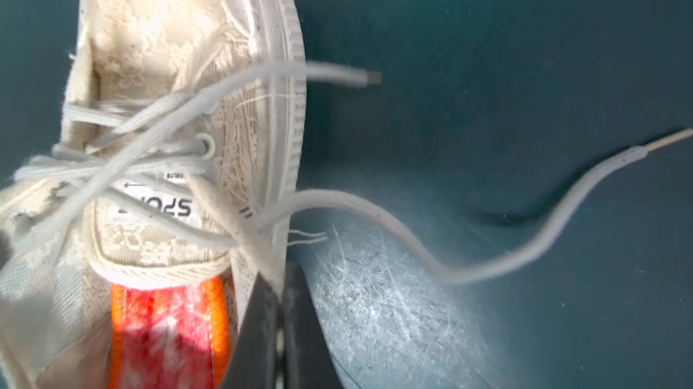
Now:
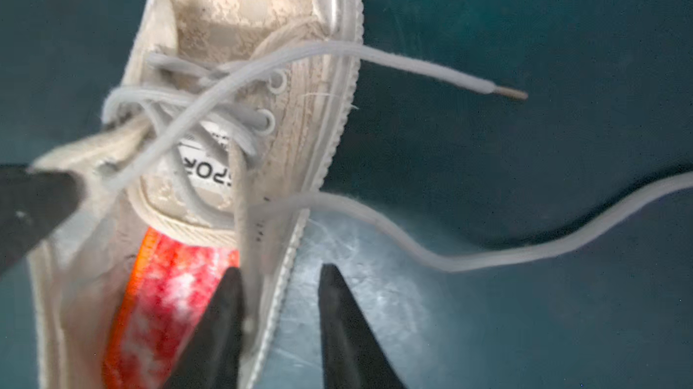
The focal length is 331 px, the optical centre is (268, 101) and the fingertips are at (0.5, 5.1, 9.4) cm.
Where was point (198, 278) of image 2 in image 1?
[180, 320]
